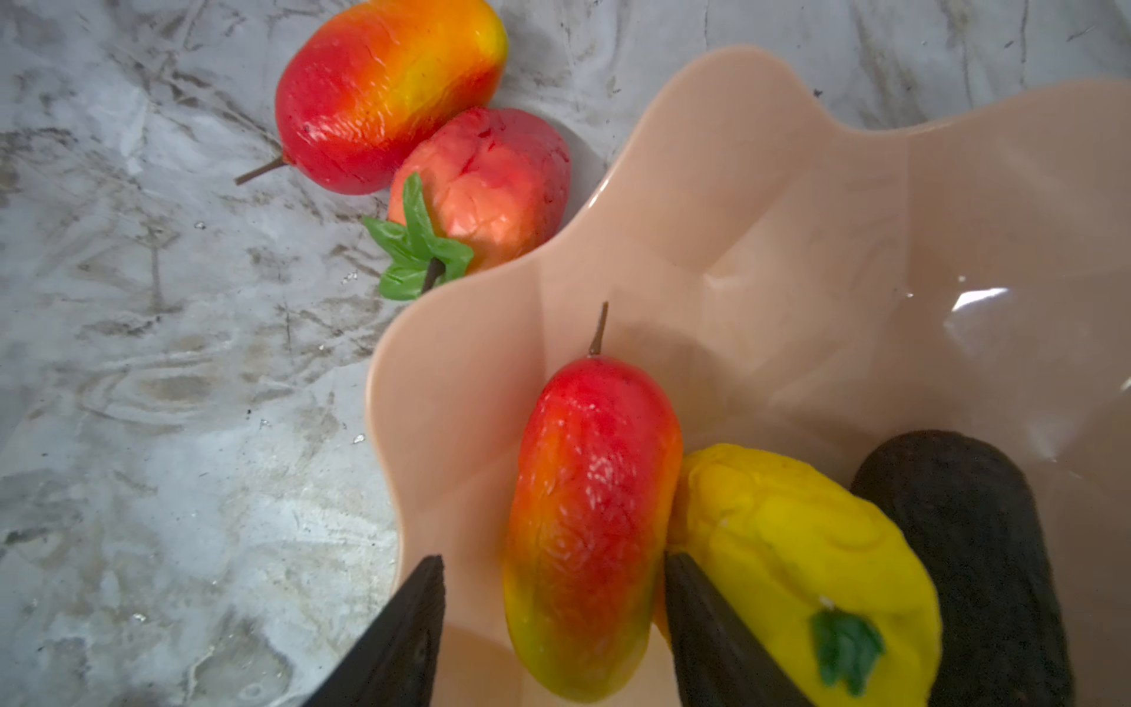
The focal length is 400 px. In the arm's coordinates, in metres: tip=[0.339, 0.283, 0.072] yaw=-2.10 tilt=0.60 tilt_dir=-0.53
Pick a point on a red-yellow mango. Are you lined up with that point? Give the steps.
Red-yellow mango: pixel (591, 520)
Going straight down, the gripper lands at: (560, 577)
Gap right in the picture ≈ 0.007 m
Gap up in the picture ≈ 0.014 m
Picture right, in the arm's axes = (cos(yaw), sin(yaw)) = (cos(-2.10), sin(-2.10)) = (-0.505, -0.863)
Picture up, in the arm's axes = (-sin(yaw), cos(yaw)) = (0.863, -0.505)
Move = gap right · picture right + gap up · picture up = 0.007 · (-0.505, -0.863) + 0.014 · (0.863, -0.505) = (0.009, -0.013) m
New position = tip + move = (0.339, 0.283) + (0.009, -0.013) = (0.348, 0.270) m
Length of the move = √(0.009² + (-0.013)²) = 0.016 m
Lined up (within 0.02 m)? 0.016 < 0.02, so yes
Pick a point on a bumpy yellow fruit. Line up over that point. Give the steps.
Bumpy yellow fruit: pixel (795, 550)
Going straight down, the gripper lands at: (560, 577)
Gap right in the picture ≈ 0.052 m
Gap up in the picture ≈ 0.008 m
Picture right, in the arm's axes = (cos(yaw), sin(yaw)) = (cos(-2.10), sin(-2.10)) = (-0.505, -0.863)
Picture up, in the arm's axes = (-sin(yaw), cos(yaw)) = (0.863, -0.505)
Move = gap right · picture right + gap up · picture up = 0.052 · (-0.505, -0.863) + 0.008 · (0.863, -0.505) = (-0.019, -0.049) m
New position = tip + move = (0.339, 0.283) + (-0.019, -0.049) = (0.320, 0.234) m
Length of the move = √((-0.019)² + (-0.049)²) = 0.053 m
Lined up before moving (within 0.02 m)? 0.053 ≥ 0.02, so no
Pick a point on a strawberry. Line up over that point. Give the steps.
Strawberry: pixel (490, 183)
Going straight down, the gripper lands at: (560, 577)
Gap right in the picture ≈ -0.020 m
Gap up in the picture ≈ 0.096 m
Picture right, in the arm's axes = (cos(yaw), sin(yaw)) = (cos(-2.10), sin(-2.10)) = (-0.505, -0.863)
Picture up, in the arm's axes = (-sin(yaw), cos(yaw)) = (0.863, -0.505)
Move = gap right · picture right + gap up · picture up = -0.020 · (-0.505, -0.863) + 0.096 · (0.863, -0.505) = (0.093, -0.031) m
New position = tip + move = (0.339, 0.283) + (0.093, -0.031) = (0.432, 0.252) m
Length of the move = √(0.093² + (-0.031)²) = 0.098 m
Lined up before moving (within 0.02 m)? 0.098 ≥ 0.02, so no
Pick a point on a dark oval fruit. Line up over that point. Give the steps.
Dark oval fruit: pixel (966, 539)
Going straight down, the gripper lands at: (560, 577)
Gap right in the picture ≈ 0.109 m
Gap up in the picture ≈ 0.006 m
Picture right, in the arm's axes = (cos(yaw), sin(yaw)) = (cos(-2.10), sin(-2.10)) = (-0.505, -0.863)
Picture up, in the arm's axes = (-sin(yaw), cos(yaw)) = (0.863, -0.505)
Move = gap right · picture right + gap up · picture up = 0.109 · (-0.505, -0.863) + 0.006 · (0.863, -0.505) = (-0.050, -0.097) m
New position = tip + move = (0.339, 0.283) + (-0.050, -0.097) = (0.289, 0.186) m
Length of the move = √((-0.050)² + (-0.097)²) = 0.109 m
Lined up before moving (within 0.02 m)? 0.109 ≥ 0.02, so no
